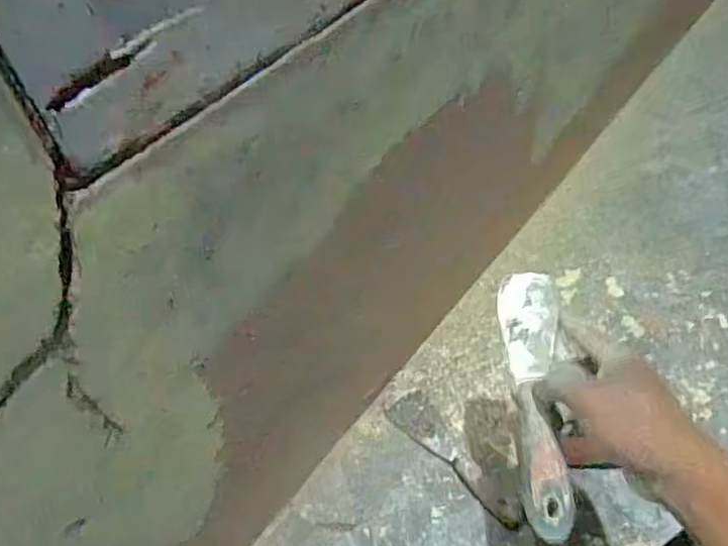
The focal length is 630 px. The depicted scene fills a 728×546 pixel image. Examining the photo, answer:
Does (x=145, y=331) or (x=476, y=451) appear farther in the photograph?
(x=476, y=451)

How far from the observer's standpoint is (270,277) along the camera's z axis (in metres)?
0.426

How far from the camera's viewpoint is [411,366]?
0.699 meters

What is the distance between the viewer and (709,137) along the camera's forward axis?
93.4cm

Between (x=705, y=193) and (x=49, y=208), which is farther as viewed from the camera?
(x=705, y=193)

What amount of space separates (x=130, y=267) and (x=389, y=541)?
38.6 centimetres

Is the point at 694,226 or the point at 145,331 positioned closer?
the point at 145,331

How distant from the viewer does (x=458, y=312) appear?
0.753 meters

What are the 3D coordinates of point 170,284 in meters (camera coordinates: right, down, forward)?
(-0.106, 0.006, 0.350)

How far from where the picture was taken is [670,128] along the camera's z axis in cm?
94.2

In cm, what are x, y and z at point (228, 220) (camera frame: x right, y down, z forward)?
(-7.8, -3.0, 37.0)

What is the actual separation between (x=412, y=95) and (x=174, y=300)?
0.236 metres

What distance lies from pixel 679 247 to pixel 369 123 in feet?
1.777

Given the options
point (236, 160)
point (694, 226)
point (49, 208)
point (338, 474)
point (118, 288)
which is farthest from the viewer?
point (694, 226)

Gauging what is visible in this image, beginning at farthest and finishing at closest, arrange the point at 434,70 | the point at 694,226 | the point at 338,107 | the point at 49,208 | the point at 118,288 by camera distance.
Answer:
the point at 694,226, the point at 434,70, the point at 338,107, the point at 118,288, the point at 49,208

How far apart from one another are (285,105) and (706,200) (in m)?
0.703

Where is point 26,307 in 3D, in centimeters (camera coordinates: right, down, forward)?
(-14.8, 1.5, 28.1)

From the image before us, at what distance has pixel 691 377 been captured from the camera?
66.9 centimetres

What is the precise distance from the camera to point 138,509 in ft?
1.331

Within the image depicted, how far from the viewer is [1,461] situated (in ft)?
0.995

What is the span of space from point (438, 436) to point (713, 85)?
772 mm

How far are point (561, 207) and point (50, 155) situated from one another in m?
0.704

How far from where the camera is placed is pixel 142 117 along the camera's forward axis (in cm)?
29.1
